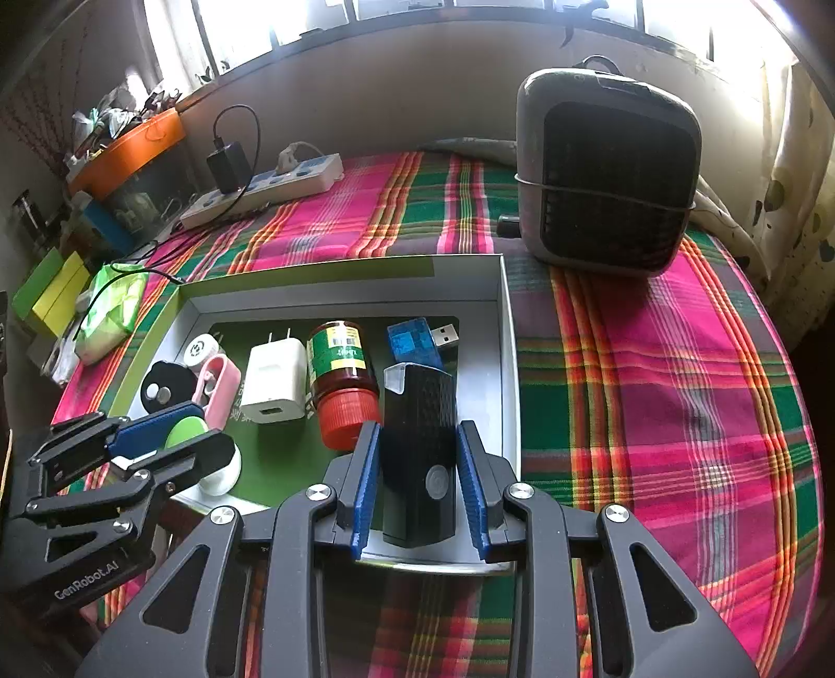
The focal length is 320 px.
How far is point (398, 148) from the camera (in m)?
0.415
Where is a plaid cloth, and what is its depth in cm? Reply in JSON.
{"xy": [652, 375], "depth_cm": 14.2}
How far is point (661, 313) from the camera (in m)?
0.166
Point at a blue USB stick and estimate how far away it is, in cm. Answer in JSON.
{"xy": [414, 343], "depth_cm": 15.6}
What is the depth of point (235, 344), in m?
0.197
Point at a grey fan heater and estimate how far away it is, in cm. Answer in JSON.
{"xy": [608, 177], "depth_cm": 13.3}
